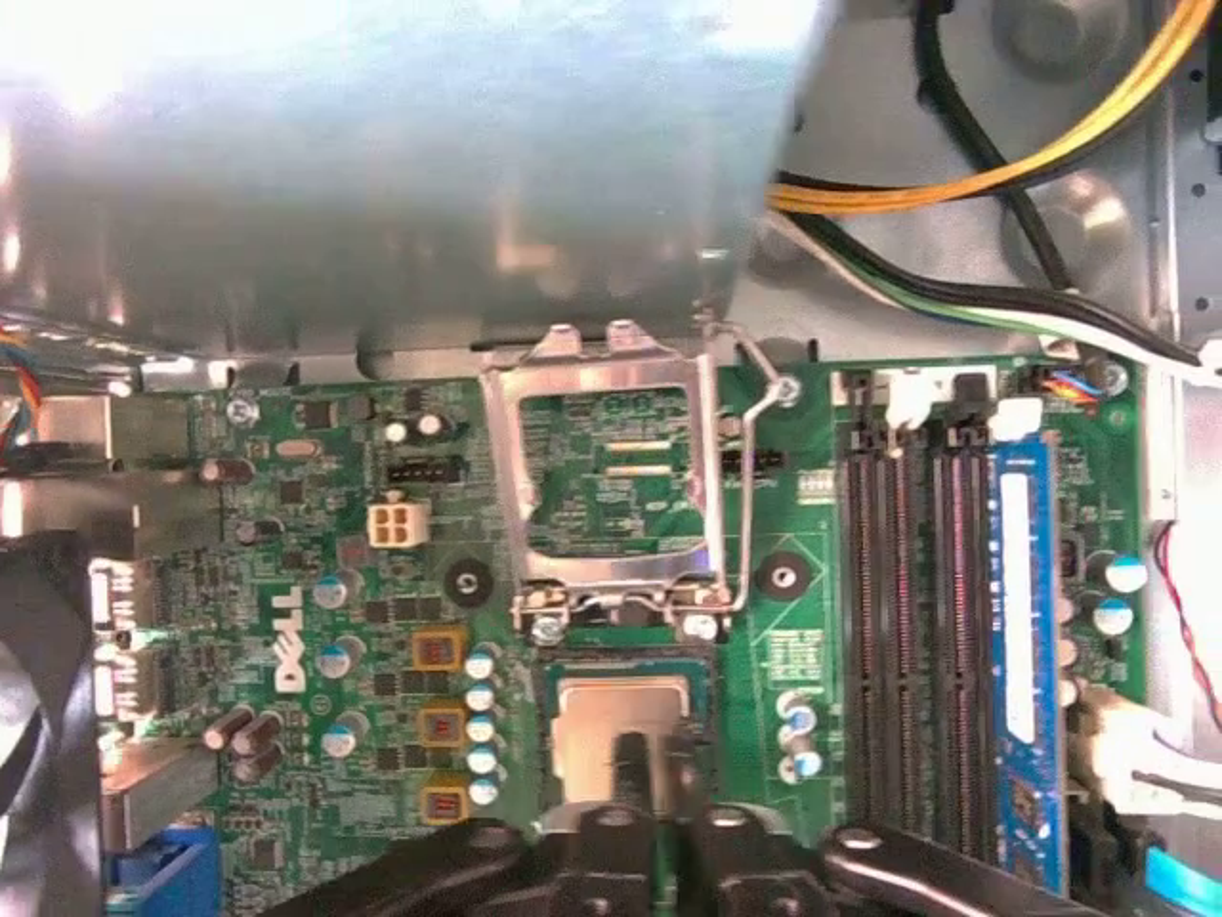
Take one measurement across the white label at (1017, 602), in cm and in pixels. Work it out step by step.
Physical size: about 5.4 cm
Endpoints: (1015, 474), (1021, 739)
Size in the image = sqrt((1021 - 1015)^2 + (739 - 474)^2) = 265 px
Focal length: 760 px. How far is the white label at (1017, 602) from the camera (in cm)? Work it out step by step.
Distance = focal length * physical size / size in the image = 760 * 5.4 / 265 = 15.5 cm
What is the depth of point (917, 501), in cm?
17.1
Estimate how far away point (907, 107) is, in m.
0.184
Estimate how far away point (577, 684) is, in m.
0.175
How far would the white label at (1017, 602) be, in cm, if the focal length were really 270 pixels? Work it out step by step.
Distance = focal length * physical size / size in the image = 270 * 5.4 / 265 = 5.5 cm
